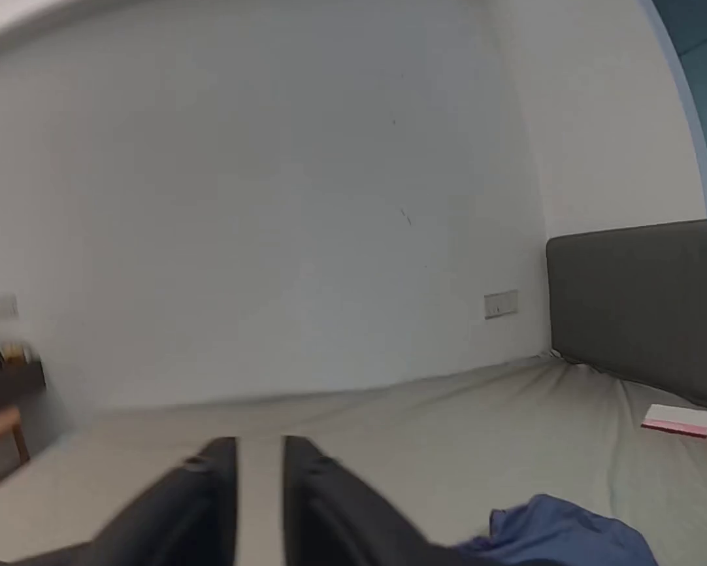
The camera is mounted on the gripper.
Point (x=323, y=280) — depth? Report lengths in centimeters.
Depth: 139.3 centimeters.

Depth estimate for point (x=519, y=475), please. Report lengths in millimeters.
733 millimeters, roughly.

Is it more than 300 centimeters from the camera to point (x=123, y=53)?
Nope.

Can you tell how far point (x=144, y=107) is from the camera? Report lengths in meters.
It's 1.232 meters away.

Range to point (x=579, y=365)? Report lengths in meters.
It's 1.349 meters away.

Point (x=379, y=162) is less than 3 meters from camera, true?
Yep.

